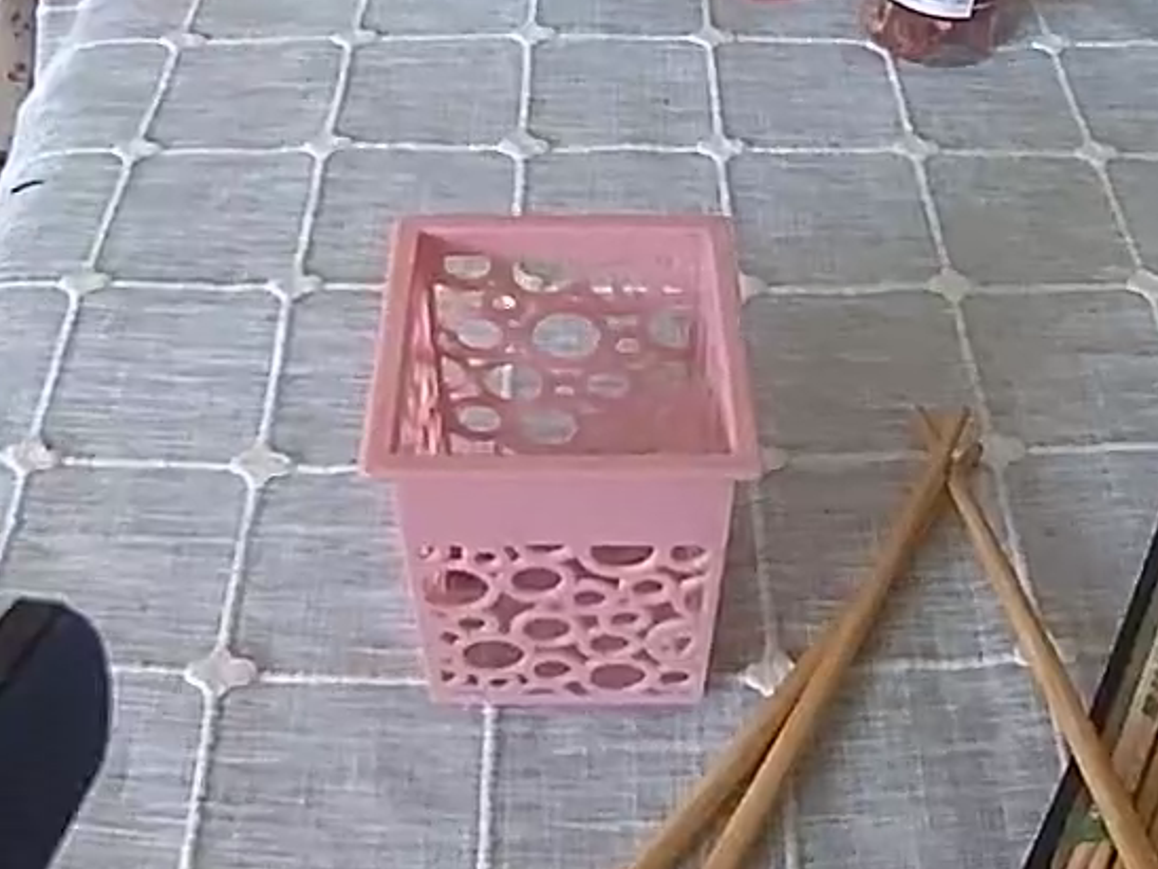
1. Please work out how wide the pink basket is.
It measures about 0.076 meters.
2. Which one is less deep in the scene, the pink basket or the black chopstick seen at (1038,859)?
The black chopstick, I think.
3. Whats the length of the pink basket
It's 0.116 meters long.
